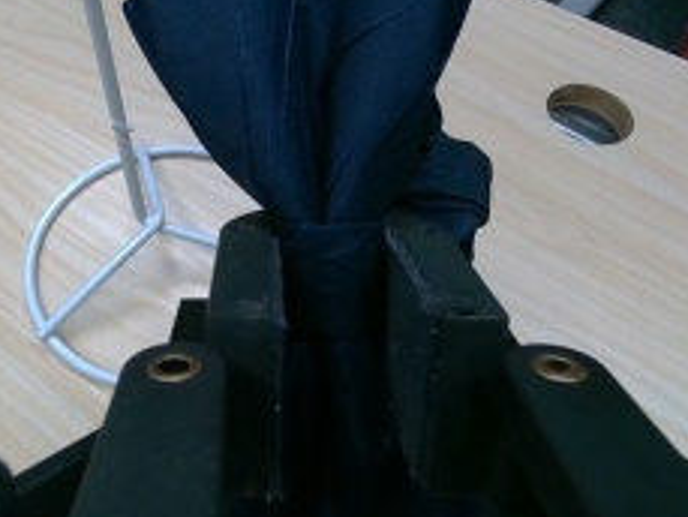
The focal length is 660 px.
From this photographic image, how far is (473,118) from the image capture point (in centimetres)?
38.1

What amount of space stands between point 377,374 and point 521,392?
0.028 meters

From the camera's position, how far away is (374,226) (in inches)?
3.85

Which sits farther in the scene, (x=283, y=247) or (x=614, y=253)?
(x=614, y=253)

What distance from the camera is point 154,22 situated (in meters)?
0.091

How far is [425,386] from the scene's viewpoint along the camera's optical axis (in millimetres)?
79

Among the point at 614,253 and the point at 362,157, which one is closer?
the point at 362,157

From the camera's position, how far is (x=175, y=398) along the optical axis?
66 mm

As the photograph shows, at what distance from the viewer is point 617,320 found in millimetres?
321

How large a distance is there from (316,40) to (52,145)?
0.961 ft

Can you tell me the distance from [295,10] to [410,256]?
3.8 cm

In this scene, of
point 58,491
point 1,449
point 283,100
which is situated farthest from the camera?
point 1,449

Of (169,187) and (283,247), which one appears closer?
(283,247)

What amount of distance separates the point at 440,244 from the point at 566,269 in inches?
10.07

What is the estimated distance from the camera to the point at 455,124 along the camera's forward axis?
1.235ft

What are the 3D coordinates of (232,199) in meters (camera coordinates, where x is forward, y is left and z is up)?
(0.332, 0.058, 0.030)

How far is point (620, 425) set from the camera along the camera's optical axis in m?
0.066

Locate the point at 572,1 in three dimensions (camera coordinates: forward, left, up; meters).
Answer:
(1.424, -0.482, 0.550)

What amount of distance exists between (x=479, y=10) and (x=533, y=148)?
4.68 inches

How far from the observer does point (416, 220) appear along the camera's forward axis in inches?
4.08

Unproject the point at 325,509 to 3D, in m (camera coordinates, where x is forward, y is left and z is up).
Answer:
(0.095, 0.003, -0.035)

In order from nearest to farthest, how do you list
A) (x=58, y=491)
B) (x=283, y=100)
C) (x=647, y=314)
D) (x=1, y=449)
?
(x=58, y=491) < (x=283, y=100) < (x=1, y=449) < (x=647, y=314)

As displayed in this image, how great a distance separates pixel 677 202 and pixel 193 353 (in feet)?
1.147
